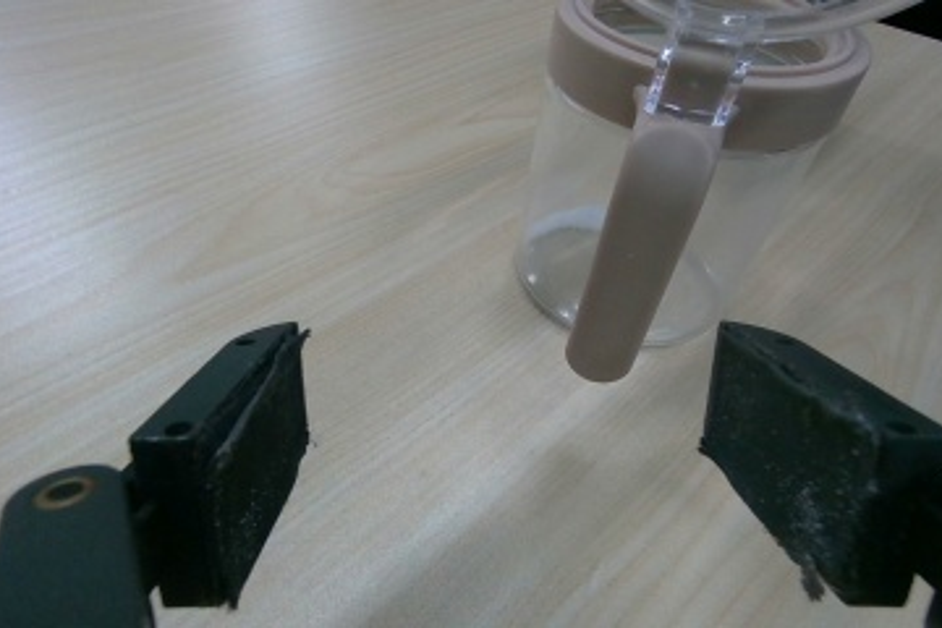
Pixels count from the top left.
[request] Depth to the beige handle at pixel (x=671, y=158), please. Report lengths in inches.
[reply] 4.5
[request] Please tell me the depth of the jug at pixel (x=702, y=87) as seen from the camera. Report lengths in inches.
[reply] 4.4
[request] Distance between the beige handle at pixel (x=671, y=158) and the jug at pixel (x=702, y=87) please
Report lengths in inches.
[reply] 0.6
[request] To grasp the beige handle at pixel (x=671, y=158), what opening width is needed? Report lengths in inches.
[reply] 0.7
